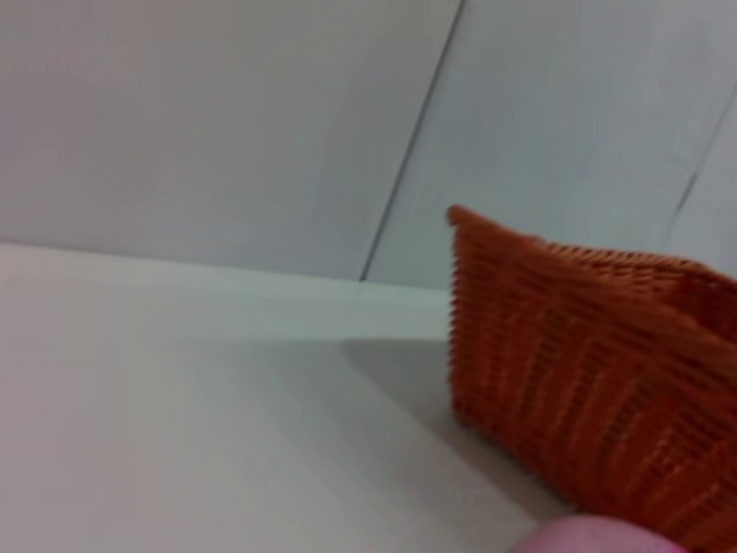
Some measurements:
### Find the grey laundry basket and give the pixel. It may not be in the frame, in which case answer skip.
skip

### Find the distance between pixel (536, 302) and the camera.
~0.368 meters

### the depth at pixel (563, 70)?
~0.613 meters

